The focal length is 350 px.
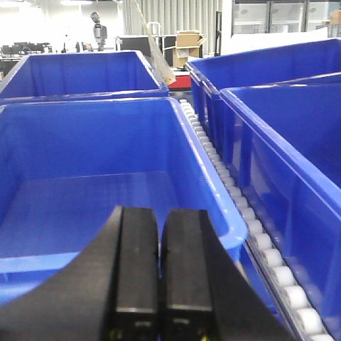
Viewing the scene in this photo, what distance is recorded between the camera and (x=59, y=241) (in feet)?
1.72

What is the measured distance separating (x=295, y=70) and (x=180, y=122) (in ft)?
2.18

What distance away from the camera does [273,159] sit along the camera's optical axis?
1.630 feet

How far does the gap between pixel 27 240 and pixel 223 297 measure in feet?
1.66

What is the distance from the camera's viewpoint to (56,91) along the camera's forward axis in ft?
3.37

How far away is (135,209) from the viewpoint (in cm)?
11.6

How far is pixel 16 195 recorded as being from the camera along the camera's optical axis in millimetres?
628

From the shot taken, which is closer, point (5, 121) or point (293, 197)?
point (293, 197)

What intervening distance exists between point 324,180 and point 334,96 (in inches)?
16.54

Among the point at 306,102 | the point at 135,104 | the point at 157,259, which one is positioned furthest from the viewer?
the point at 306,102

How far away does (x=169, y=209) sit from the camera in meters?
0.59

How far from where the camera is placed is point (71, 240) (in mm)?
527

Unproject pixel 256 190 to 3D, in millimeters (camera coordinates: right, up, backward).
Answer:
(142, -32, -591)

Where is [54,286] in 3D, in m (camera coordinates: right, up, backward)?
(-0.025, -0.025, -0.075)

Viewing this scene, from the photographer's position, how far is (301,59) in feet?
3.48

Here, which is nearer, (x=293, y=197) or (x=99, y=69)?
(x=293, y=197)

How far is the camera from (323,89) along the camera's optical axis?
72.5 centimetres

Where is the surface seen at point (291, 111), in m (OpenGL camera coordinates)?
(0.248, 0.123, -0.737)

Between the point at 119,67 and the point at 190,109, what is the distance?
25.3cm

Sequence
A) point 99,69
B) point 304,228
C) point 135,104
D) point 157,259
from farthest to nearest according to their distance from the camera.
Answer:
point 99,69
point 135,104
point 304,228
point 157,259

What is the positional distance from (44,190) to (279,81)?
2.495 ft

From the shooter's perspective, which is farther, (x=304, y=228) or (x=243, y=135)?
(x=243, y=135)

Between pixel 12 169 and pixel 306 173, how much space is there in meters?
0.48
